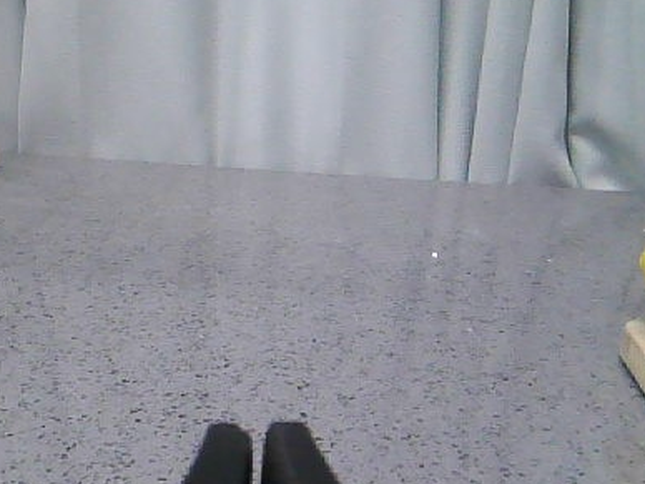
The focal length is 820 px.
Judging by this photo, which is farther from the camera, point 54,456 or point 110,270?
point 110,270

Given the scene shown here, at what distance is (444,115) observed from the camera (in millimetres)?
715

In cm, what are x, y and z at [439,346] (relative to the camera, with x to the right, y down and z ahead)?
(5.6, 5.1, 40.3)

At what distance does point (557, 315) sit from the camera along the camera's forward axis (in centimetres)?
45.0

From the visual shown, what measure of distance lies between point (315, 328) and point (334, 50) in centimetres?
34.6

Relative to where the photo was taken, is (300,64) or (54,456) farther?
(300,64)

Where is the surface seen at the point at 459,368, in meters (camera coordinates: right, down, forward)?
(0.062, 0.058, 0.381)

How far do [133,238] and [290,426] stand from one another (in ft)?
1.416

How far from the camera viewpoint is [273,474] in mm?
95

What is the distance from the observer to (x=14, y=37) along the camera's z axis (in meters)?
0.689

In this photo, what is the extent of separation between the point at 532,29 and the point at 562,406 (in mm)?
398

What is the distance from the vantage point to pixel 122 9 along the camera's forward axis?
0.678 meters

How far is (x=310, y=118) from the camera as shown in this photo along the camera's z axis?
715 mm

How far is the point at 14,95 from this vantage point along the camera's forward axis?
0.705 metres

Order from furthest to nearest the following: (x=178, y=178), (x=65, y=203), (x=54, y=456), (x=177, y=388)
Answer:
(x=178, y=178)
(x=65, y=203)
(x=177, y=388)
(x=54, y=456)

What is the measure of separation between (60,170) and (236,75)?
17.3 centimetres

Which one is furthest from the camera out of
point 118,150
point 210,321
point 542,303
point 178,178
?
point 118,150

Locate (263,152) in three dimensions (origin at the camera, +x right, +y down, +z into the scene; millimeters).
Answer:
(-53, -80, 726)

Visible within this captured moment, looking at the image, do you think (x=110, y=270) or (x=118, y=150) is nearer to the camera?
(x=110, y=270)

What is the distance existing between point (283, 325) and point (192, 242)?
0.135 meters

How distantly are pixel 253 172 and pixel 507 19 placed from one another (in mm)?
240

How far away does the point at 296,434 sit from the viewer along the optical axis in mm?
107

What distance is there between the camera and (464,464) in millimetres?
307
